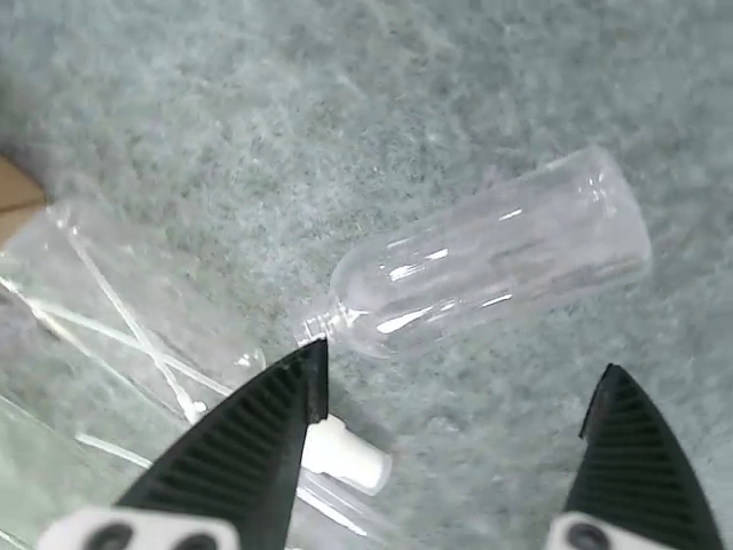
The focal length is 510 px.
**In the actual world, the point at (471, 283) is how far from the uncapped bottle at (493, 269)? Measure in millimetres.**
9

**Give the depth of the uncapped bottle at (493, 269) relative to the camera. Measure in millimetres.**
188

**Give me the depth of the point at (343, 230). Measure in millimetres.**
192

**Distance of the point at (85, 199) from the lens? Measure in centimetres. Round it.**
20

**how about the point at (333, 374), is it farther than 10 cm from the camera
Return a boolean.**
true

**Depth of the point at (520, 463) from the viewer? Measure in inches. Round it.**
8

